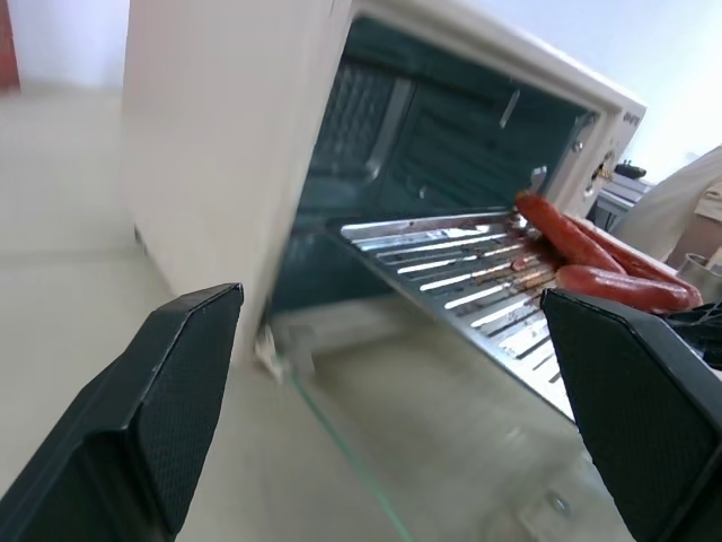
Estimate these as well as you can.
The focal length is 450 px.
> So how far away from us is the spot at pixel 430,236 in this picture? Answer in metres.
About 0.239 metres
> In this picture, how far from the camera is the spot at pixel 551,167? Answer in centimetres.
About 35.9 centimetres
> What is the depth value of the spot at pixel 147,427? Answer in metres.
About 0.060 metres
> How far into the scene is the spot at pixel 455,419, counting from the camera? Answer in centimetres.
About 25.9 centimetres
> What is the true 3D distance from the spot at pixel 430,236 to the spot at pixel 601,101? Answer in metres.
About 0.168 metres
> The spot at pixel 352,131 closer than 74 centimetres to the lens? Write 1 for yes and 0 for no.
1
